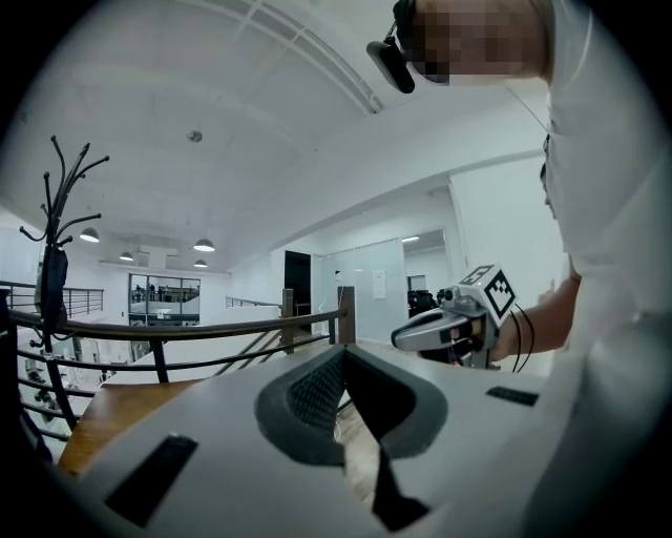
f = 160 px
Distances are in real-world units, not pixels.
1. Please determine how far apart the spot at column 336, row 234 and the spot at column 318, row 291 are.
Approx. 1.78 m
2. How far are the spot at column 216, row 321 and the spot at column 405, row 194 from each other?
Approx. 2.94 m
3. Tell me the distance from the viewpoint to the spot at column 223, row 266.
Approx. 5.52 m
4. Check whether the spot at column 216, row 321 lies at a greater depth than the spot at column 336, row 234.
Nope
5. the depth at the spot at column 318, row 291?
Approx. 4.70 m
6. If I'm looking through this camera, how far away is the spot at column 343, row 306?
Approx. 1.76 m
